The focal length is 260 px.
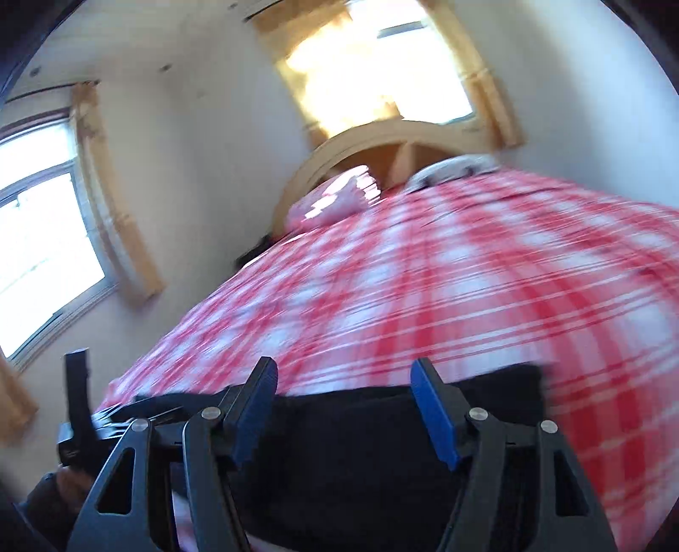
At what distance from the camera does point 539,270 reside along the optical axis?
0.267 m

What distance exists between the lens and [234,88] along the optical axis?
1607 mm

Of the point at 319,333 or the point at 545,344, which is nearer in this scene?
the point at 545,344

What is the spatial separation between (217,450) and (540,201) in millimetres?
831

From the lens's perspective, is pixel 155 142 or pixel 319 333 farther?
pixel 155 142

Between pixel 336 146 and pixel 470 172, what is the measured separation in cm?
98.0

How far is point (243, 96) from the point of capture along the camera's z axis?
163.6 cm

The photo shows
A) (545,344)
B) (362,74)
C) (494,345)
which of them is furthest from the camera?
(362,74)

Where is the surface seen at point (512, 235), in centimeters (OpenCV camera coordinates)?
(34.4, -11.4, 43.9)

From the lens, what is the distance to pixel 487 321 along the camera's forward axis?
229mm

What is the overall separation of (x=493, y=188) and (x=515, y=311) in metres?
0.884

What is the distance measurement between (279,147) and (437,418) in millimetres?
2177

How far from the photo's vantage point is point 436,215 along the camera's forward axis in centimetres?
75.3

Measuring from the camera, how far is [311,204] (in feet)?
4.813

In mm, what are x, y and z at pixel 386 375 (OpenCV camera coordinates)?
(41, 77, 231)

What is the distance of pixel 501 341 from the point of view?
0.648 feet

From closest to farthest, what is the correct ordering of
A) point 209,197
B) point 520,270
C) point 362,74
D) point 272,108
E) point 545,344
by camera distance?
point 545,344, point 520,270, point 362,74, point 272,108, point 209,197

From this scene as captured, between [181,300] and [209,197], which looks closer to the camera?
[181,300]

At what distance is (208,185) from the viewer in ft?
6.745

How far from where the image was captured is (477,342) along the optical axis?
212 millimetres

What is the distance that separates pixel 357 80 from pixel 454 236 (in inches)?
66.69

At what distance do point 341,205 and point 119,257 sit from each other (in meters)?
1.409

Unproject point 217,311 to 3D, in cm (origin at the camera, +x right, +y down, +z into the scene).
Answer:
(-38.4, 5.8, 74.1)
